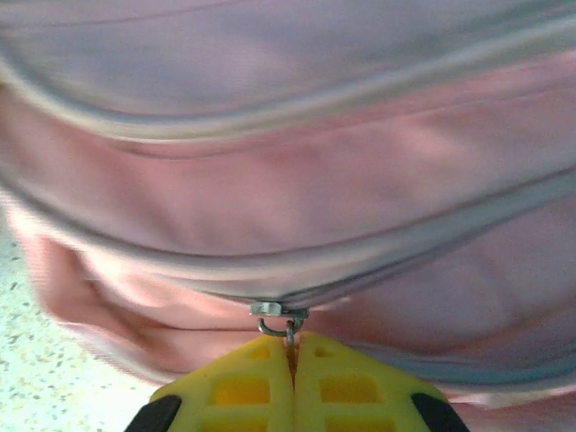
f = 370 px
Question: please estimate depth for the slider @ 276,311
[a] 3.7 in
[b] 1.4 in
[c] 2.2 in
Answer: a

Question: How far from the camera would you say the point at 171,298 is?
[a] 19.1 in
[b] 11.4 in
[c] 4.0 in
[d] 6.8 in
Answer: c

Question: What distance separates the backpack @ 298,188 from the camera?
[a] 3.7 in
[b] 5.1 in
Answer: a

